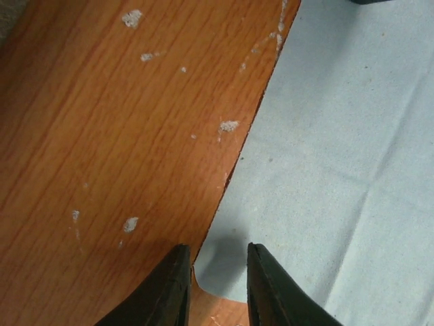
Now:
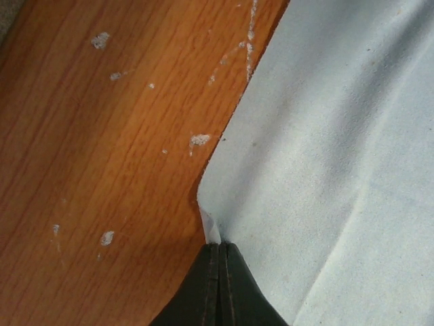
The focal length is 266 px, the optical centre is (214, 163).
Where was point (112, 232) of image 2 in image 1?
[136, 218]
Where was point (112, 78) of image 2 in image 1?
[143, 59]
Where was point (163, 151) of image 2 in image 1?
[192, 136]
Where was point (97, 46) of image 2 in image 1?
[128, 24]
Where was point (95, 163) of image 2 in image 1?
[121, 146]
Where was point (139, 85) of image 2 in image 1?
[171, 68]
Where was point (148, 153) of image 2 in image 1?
[177, 138]
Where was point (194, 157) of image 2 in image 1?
[222, 143]
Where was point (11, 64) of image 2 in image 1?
[31, 36]
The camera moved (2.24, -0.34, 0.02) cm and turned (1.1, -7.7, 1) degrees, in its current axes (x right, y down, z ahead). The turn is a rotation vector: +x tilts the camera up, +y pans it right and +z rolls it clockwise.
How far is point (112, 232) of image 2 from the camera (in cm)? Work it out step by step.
In image 1: (136, 218)
Lens distortion: small
With the camera's turn undone = (136, 218) rotated by (-1.1, 7.7, -1) degrees = (174, 223)
Shift in x = 174 − 112 = 62 px
Pixels from centre = 174 − 214 = -40 px
Depth = (focal length × move right − pixels from centre × move ahead) / shift = (266 × 2.24 − (-40) × 0.02) / 62 = (595.84 − (-0.8)) / 62 = 596.64 / 62 = 9.6 cm
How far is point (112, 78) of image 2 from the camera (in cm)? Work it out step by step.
In image 1: (143, 59)
Lens distortion: small
With the camera's turn undone = (143, 59) rotated by (-1.1, 7.7, -1) degrees = (179, 68)
Shift in x = 179 − 112 = 67 px
Pixels from centre = 179 − 214 = -35 px
Depth = (focal length × move right − pixels from centre × move ahead) / shift = (266 × 2.24 − (-35) × 0.02) / 67 = (595.84 − (-0.7)) / 67 = 596.54 / 67 = 8.9 cm
